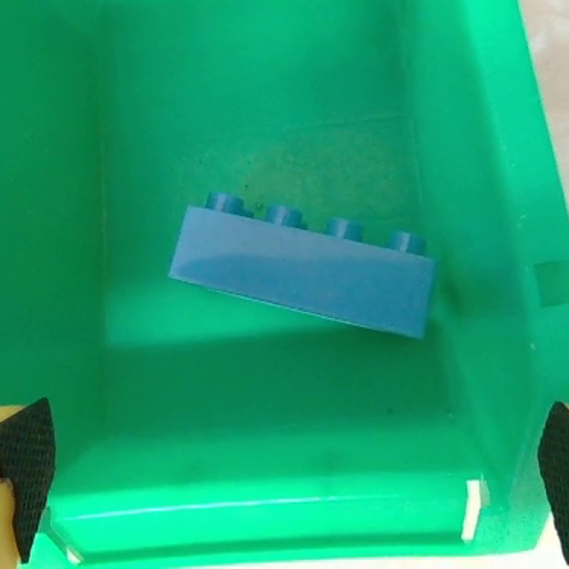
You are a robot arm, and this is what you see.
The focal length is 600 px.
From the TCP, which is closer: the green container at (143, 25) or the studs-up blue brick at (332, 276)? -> The answer is the studs-up blue brick.
